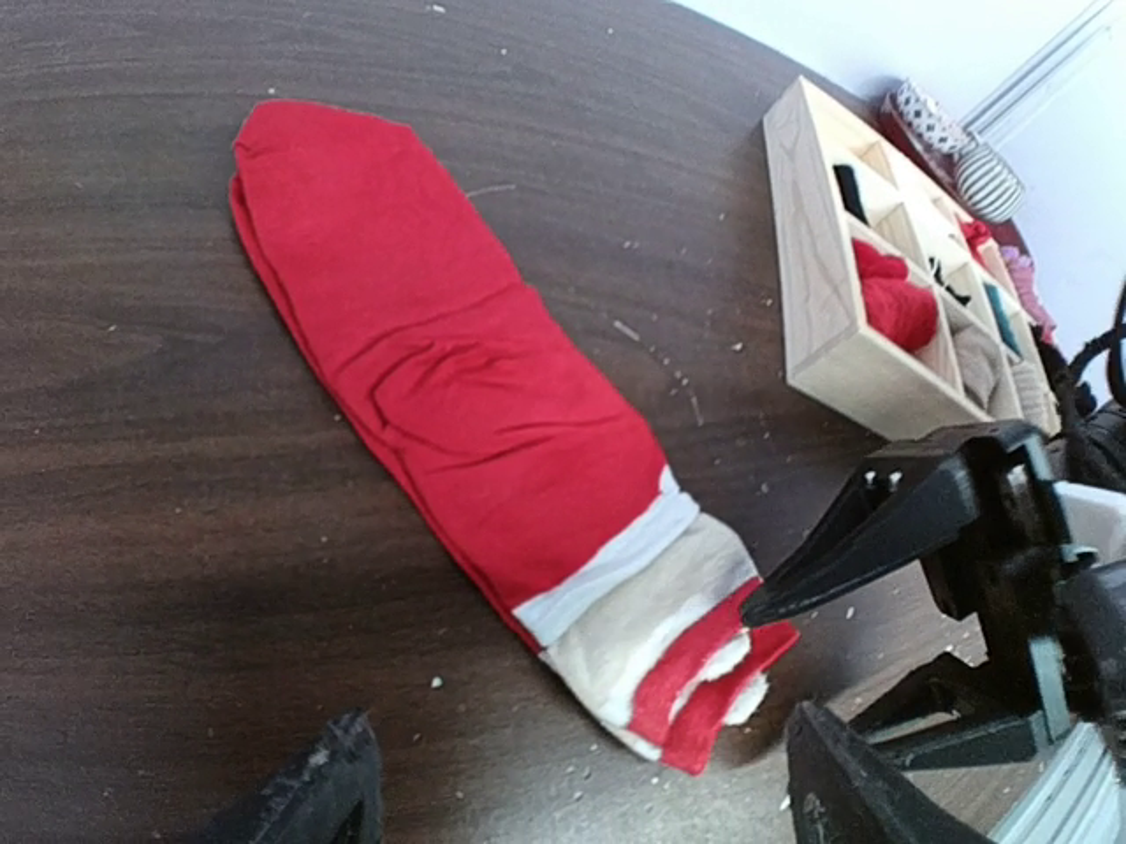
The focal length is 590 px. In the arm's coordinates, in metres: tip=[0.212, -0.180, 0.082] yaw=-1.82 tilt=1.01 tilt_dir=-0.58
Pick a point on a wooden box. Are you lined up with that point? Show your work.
Wooden box: at (810, 264)
Going straight down, the gripper lands at: (470, 734)
Gap right in the image ≈ 0.153 m
Gap up in the image ≈ 0.219 m
Image right, in the arm's axes = (cos(yaw), sin(yaw)) = (cos(-1.82), sin(-1.82)) = (-0.247, -0.969)
Image up, in the arm's axes = (-sin(yaw), cos(yaw)) = (0.969, -0.247)
Move = gap right × image right + gap up × image up = 0.153 × (-0.247, -0.969) + 0.219 × (0.969, -0.247) = (0.174, -0.202) m
Goal = tip + move = (0.212, -0.180) + (0.174, -0.202) = (0.386, -0.382) m
Length of the move = √(0.174² + (-0.202)²) = 0.267 m
Lined up (within 0.02 m)? 0.267 ≥ 0.02, so no
